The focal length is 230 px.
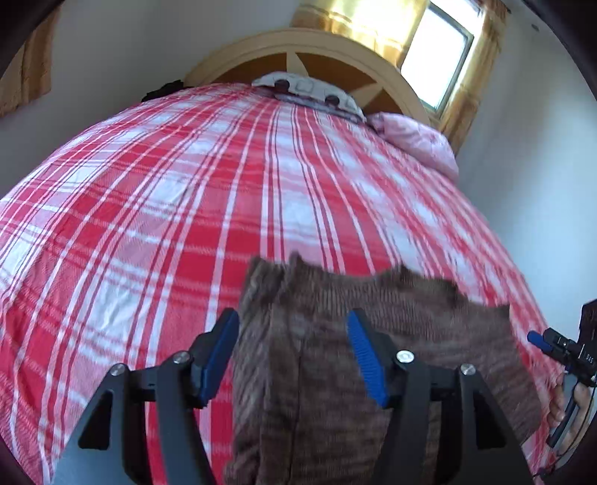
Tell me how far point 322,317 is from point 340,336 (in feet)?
0.064

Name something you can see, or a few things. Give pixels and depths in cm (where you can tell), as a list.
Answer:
- patterned pillow [310, 91]: 92.7 cm
- rounded wooden headboard [310, 49]
- brown knitted garment [330, 360]: 14.1 cm
- white wall [522, 168]
- pink pillow [414, 142]: 95.2 cm

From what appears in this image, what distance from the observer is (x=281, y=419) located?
105mm

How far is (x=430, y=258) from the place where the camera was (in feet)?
1.030

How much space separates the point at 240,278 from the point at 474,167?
2.253 m

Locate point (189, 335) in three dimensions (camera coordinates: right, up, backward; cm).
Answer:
(-7.2, -5.8, -14.3)

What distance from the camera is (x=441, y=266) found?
31.3 centimetres

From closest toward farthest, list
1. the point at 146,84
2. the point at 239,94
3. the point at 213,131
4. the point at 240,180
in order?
the point at 240,180 → the point at 213,131 → the point at 239,94 → the point at 146,84

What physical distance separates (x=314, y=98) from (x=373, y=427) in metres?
1.223

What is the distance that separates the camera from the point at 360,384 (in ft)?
0.462

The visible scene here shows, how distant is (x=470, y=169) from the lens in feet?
4.837

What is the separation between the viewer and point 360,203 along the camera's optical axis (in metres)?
0.353

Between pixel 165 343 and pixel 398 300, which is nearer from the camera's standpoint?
pixel 165 343

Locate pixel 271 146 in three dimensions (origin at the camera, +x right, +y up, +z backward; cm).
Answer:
(-4.2, 21.7, -42.6)

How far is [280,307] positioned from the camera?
157 millimetres

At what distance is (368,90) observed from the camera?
1.124m

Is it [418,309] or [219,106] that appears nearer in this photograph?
[418,309]

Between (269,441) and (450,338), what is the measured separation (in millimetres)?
225
